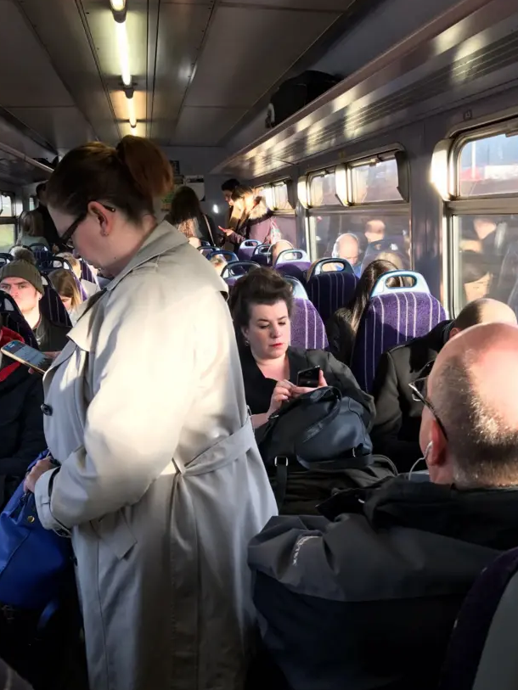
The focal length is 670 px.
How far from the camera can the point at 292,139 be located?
22.8 ft

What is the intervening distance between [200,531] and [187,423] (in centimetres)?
27

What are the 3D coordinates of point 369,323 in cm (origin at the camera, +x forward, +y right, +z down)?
(357, 59, -11)

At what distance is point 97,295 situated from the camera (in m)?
1.58

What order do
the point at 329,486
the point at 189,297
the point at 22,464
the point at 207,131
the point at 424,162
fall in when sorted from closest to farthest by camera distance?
1. the point at 189,297
2. the point at 329,486
3. the point at 22,464
4. the point at 424,162
5. the point at 207,131

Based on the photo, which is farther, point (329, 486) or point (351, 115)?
point (351, 115)

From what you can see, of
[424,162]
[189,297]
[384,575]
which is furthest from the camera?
[424,162]

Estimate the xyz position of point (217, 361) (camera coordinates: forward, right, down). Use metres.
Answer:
(1.55, -0.10, 0.04)

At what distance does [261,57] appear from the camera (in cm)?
618

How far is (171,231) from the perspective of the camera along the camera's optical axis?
1.60 meters

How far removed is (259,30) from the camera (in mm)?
5310

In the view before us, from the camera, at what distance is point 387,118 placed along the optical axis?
4.97m

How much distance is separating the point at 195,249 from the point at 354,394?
1.24 metres

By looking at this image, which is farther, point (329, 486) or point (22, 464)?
point (22, 464)

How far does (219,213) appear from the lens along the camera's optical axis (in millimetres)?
16648

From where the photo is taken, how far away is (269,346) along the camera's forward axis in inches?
108

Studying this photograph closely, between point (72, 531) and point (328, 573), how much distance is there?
0.78 meters

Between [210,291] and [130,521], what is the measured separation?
56 centimetres

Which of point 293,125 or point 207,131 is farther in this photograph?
point 207,131

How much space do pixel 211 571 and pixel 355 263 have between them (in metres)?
6.03

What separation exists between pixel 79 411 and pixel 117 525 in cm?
28

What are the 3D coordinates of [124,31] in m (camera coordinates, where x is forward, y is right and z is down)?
(5.53, -1.12, -2.60)

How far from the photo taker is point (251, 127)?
10.9 metres
